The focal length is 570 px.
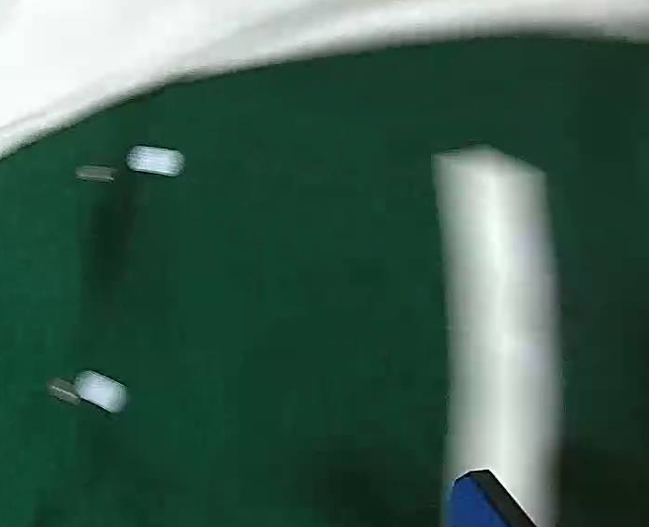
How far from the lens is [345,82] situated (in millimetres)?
247

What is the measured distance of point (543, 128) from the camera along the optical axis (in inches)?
7.97

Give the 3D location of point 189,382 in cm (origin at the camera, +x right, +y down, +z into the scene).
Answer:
(-5.7, 5.1, 23.1)

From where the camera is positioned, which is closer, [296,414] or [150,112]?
[296,414]

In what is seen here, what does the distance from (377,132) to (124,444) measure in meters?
0.177

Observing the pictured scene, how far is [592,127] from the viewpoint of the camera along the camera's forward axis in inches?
7.64

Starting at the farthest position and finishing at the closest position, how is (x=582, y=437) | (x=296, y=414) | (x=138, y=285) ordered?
(x=138, y=285)
(x=296, y=414)
(x=582, y=437)

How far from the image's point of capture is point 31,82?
1.162 ft

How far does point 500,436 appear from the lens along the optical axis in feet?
0.573

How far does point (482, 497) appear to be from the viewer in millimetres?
97

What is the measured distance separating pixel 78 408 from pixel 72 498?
1.81 inches

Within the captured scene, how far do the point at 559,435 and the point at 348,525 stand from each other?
8.0 cm

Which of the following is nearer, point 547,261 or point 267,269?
point 547,261

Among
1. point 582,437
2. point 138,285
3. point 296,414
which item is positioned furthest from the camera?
point 138,285

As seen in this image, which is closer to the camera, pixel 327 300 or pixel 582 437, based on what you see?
pixel 582 437

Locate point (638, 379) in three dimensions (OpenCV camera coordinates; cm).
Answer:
(10.5, 3.5, 16.2)

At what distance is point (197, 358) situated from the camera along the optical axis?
234 millimetres

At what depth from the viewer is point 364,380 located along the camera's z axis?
0.200m

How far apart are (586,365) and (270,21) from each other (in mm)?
215

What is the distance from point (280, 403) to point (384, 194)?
91mm

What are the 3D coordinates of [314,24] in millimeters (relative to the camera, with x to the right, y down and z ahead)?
(-1, -117, 260)

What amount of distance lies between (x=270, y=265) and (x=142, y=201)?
8.9cm

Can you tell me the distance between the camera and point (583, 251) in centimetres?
18.2
